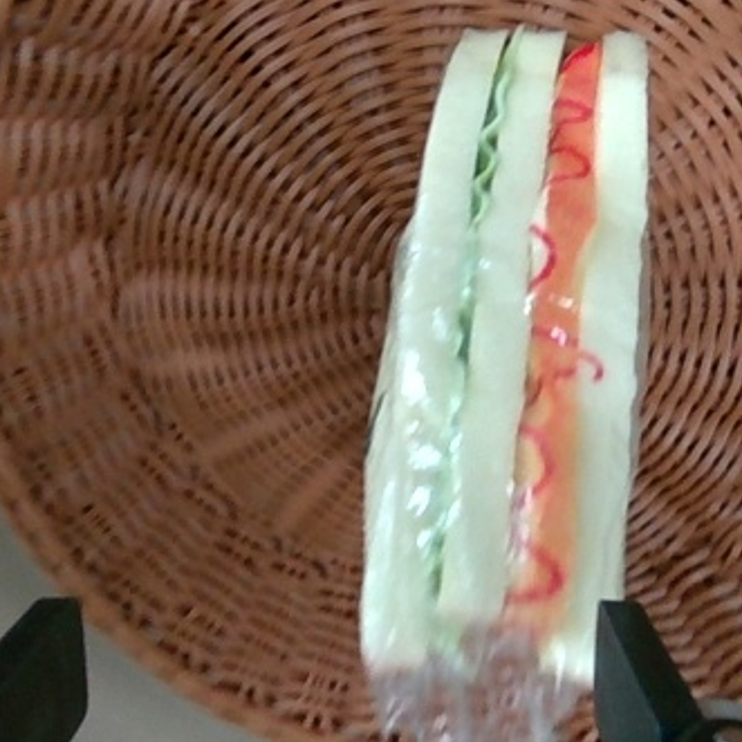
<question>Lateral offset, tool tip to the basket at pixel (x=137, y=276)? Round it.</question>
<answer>Left: 3 in</answer>
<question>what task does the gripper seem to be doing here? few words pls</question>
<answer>picking or placing a wrapped sandwich</answer>
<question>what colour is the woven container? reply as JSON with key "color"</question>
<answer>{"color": "brown"}</answer>
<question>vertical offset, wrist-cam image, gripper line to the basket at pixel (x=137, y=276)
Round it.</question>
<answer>Up: 2 in</answer>
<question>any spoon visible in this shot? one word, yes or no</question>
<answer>no</answer>
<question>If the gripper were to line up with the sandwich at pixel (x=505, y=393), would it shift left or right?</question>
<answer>Right</answer>
